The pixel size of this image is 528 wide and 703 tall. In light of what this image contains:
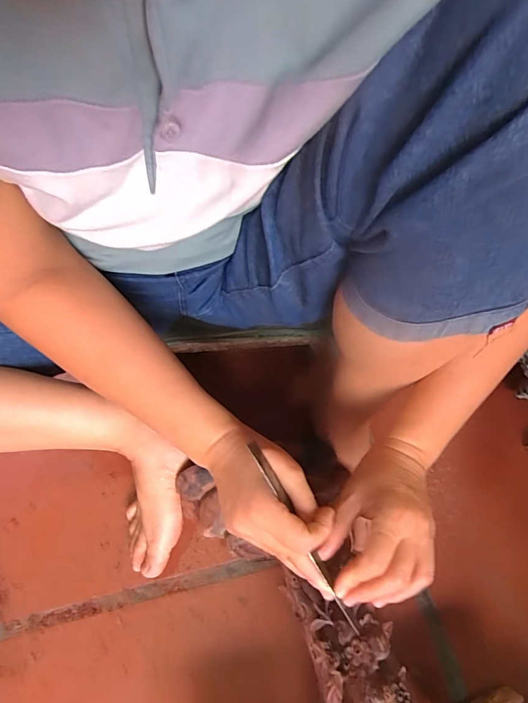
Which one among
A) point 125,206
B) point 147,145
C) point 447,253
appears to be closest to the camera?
point 447,253

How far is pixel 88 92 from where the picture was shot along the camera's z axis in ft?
0.71

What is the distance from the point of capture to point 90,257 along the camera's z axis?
37.4 centimetres

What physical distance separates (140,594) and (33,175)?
1.339 ft

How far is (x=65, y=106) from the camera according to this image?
21.8 cm

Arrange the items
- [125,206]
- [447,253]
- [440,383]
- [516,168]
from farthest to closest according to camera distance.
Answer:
[440,383] → [125,206] → [447,253] → [516,168]

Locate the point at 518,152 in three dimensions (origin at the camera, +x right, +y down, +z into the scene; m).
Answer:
(0.090, -0.065, 0.169)

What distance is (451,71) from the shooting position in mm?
172

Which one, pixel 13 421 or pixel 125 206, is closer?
pixel 125 206

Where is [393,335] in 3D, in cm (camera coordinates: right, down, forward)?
(7.8, -0.3, 25.8)

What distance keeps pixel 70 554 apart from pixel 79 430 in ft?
0.55

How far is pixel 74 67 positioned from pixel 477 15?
15.0 centimetres

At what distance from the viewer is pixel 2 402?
385 millimetres

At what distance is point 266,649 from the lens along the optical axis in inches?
15.34

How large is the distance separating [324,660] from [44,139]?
364 millimetres

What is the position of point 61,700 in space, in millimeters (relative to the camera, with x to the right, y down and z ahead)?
(-215, 370, 370)

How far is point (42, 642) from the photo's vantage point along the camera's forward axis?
1.317ft

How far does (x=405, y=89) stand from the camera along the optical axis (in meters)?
0.19

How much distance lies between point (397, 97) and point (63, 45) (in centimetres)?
12.9

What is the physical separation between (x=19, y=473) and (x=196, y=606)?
0.27 meters

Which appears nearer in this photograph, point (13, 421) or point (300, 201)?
point (300, 201)

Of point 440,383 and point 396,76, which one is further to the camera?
point 440,383

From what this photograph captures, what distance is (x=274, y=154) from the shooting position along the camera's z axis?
0.730 feet
